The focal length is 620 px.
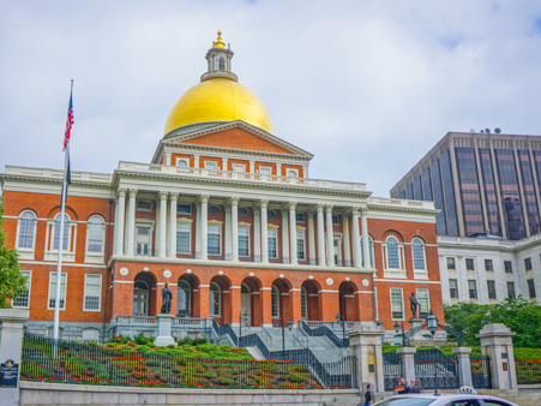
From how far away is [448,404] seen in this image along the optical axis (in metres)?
12.0

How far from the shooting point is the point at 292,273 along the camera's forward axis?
49233 millimetres

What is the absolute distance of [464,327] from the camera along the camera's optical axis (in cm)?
5716

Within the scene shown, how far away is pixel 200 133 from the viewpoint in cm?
5343

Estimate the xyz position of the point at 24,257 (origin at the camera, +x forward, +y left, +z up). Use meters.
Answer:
(46.19, 18.75, -4.16)

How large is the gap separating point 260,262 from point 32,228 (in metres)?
18.0

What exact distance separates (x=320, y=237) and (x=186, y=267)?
38.1 ft

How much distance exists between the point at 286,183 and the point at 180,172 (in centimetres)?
868

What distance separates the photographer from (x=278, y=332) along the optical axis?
42.9 m

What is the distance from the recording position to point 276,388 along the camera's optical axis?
74.3 feet

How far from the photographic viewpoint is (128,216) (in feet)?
152

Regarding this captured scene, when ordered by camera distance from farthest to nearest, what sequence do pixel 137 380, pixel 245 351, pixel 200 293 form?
1. pixel 200 293
2. pixel 245 351
3. pixel 137 380

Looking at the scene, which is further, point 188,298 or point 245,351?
point 188,298

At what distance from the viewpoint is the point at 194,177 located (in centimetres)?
4821

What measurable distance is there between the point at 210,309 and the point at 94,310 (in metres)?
9.21

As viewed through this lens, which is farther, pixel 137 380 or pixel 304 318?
pixel 304 318

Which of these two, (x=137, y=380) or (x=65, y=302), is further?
(x=65, y=302)

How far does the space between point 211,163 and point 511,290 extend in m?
40.6

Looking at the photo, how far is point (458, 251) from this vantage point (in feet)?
238

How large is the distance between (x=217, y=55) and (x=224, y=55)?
76cm

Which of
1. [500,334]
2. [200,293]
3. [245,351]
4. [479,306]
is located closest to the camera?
[500,334]

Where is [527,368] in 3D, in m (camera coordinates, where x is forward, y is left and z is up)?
(27.65, -11.19, -7.20)

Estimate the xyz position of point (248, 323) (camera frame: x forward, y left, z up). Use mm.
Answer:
(48762, 1713, -9516)
